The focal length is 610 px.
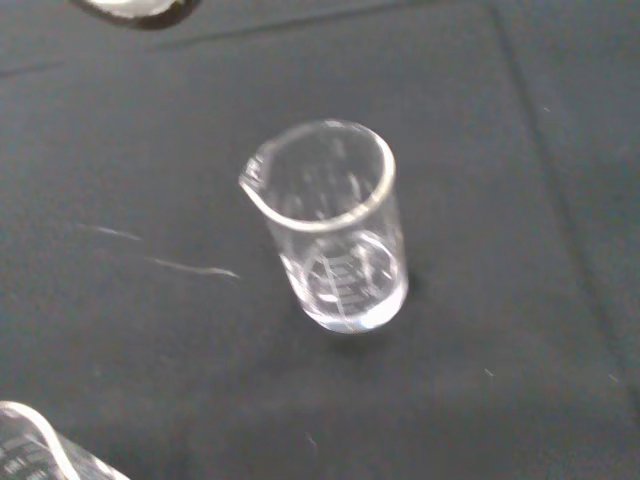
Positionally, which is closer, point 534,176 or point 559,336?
point 559,336

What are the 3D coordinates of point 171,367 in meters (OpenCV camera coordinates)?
(-0.087, 0.073, 0.352)

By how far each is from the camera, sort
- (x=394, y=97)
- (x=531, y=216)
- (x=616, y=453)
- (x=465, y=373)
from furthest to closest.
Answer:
(x=394, y=97) > (x=531, y=216) > (x=465, y=373) > (x=616, y=453)

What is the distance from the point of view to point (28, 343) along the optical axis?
15.04 inches

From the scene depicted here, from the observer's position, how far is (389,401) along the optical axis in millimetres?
315

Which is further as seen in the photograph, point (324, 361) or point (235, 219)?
point (235, 219)

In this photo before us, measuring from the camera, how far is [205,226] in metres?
0.414

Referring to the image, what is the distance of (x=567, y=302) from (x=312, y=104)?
0.794ft

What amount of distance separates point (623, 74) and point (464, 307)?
8.66 inches

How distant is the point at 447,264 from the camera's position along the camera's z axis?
36.0 cm

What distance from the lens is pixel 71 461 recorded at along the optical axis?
0.226 m

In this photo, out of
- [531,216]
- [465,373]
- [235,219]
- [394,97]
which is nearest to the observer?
[465,373]

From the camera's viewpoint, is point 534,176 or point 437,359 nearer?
point 437,359

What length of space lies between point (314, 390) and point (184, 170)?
8.15 inches

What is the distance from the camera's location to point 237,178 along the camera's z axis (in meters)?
0.437

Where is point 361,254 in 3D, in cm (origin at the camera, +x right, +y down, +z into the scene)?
(1.9, 0.7, 30.0)

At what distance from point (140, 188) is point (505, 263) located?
0.263 metres

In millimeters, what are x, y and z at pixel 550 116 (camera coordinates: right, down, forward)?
(154, -85, 417)

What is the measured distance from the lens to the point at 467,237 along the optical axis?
36.9 cm

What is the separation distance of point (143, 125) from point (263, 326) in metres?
0.227

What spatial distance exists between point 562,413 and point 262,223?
213mm

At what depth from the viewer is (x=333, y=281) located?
0.311m

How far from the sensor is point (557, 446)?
287 mm
